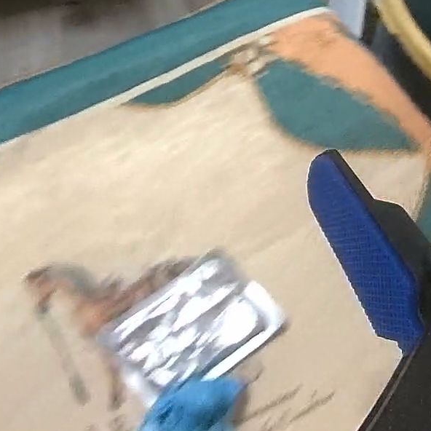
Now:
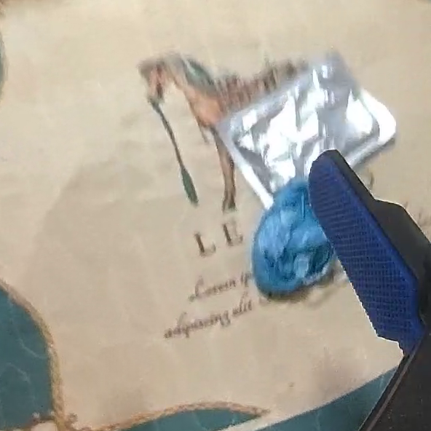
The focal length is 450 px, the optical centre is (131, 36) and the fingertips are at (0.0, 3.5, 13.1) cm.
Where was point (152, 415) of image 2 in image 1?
out of view
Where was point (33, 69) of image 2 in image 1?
out of view
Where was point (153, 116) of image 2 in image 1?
[45, 323]
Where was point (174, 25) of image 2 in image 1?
[58, 229]
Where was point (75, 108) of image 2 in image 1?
out of view
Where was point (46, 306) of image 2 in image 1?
out of view
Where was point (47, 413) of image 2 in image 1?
out of view
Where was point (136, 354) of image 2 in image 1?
out of view
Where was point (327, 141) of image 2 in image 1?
[205, 348]
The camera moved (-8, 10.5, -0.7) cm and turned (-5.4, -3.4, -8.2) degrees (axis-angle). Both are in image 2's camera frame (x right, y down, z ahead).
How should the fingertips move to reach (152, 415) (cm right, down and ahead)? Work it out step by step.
In image 1: out of view, so can't triangulate
Depth ~ 16.2 cm
Right of the camera ~ 1.0 cm
Down from the camera ~ 18.7 cm
From the fingertips = (right, down, depth) - fingertips = (1.0, 18.7, 16.2) - (0.0, 3.5, 13.1) = (1.0, 15.2, 3.1) cm
Is that point where the fingertips would close? no
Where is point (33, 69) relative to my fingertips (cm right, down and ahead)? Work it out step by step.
In image 1: out of view, so can't triangulate
Depth ~ 29.4 cm
Right of the camera = (x - centre x) * depth / focal length = (33 - 131) * 29.4 / 450 = -6.4 cm
Down from the camera = (y - centre y) * depth / focal length = (69 - 36) * 29.4 / 450 = 2.2 cm
From the fingertips = (right, down, depth) - fingertips = (-6.4, 2.2, 29.4) - (0.0, 3.5, 13.1) = (-6.4, -1.3, 16.3) cm
Is that point where the fingertips would close? no
